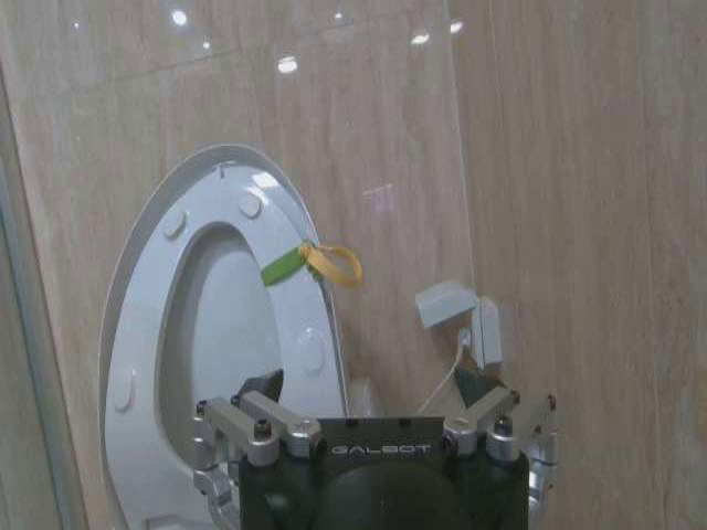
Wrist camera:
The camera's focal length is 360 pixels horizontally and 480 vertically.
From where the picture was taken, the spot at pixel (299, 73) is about 83.3 cm away.
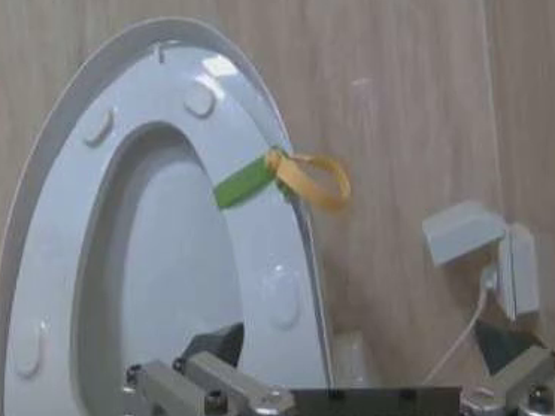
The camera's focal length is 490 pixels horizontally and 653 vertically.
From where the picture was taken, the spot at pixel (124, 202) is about 63.8 cm away.
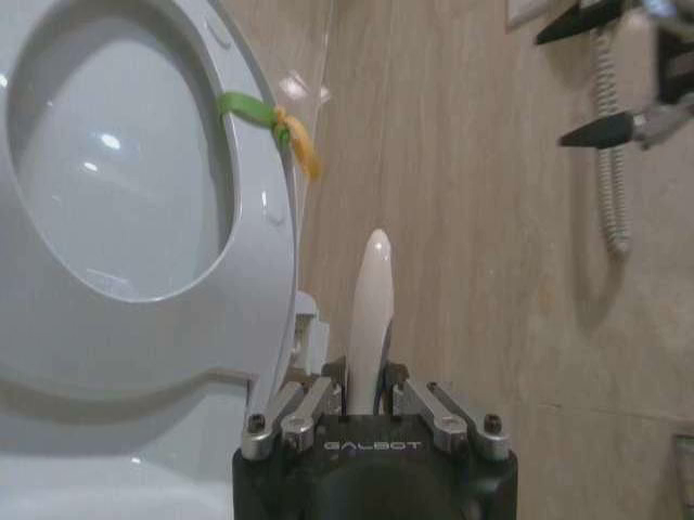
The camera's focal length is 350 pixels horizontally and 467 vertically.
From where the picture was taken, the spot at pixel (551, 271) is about 52.0 cm away.
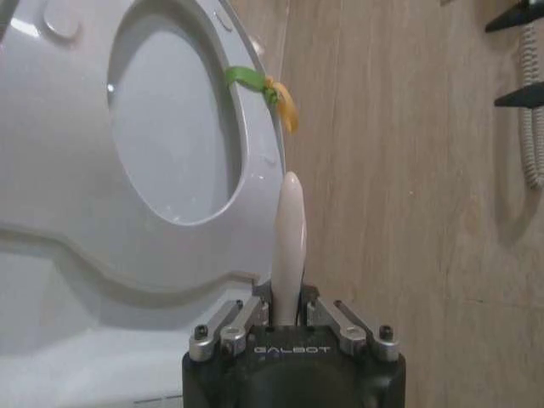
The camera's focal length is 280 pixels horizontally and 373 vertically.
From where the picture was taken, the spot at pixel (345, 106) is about 81.0 cm away.
